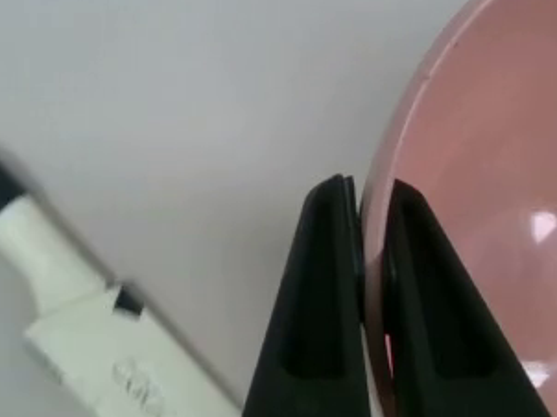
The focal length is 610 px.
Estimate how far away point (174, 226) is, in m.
0.278
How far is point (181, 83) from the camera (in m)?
0.292
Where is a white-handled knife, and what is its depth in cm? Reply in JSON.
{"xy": [122, 364], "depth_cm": 25.2}
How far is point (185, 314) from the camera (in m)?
0.271
